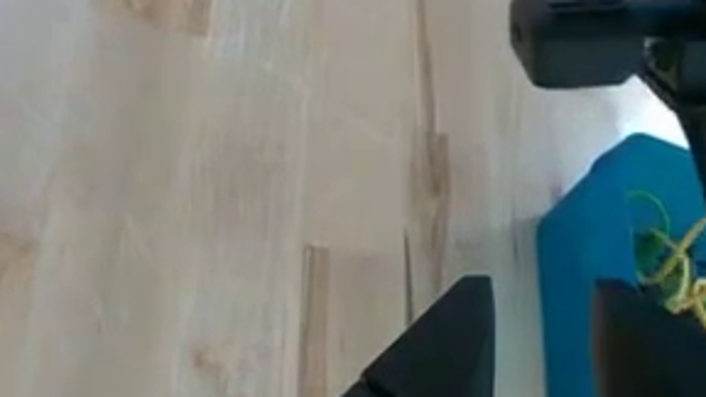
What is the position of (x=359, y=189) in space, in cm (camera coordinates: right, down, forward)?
(0.4, -0.4, 33.2)

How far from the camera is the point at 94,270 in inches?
10.89

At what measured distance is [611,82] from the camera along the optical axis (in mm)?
230

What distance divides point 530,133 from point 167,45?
0.569 ft

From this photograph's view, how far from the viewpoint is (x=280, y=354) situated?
291mm

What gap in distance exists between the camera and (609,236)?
1.009 feet

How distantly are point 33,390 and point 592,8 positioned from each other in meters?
0.201

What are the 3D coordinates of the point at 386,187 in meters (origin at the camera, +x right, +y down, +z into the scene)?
(0.015, -0.005, 0.338)

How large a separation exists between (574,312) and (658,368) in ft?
0.837

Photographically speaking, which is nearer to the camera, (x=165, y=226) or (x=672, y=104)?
(x=672, y=104)

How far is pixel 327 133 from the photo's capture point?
0.336 metres

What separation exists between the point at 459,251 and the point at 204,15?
14.2 centimetres

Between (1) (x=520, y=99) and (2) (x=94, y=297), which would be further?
(1) (x=520, y=99)

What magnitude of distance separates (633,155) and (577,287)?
6.1cm

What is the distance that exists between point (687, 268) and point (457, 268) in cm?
10.6

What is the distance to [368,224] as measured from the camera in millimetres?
327

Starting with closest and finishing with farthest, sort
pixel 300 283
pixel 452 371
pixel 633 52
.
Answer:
pixel 452 371 < pixel 633 52 < pixel 300 283

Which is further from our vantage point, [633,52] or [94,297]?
[94,297]

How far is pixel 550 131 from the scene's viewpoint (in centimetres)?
39.4

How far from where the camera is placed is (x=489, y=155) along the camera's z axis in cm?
37.0

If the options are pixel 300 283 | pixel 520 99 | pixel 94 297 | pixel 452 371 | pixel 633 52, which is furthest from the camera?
pixel 520 99

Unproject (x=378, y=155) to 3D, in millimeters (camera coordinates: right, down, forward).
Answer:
(12, -18, 343)

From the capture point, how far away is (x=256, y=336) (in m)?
0.290
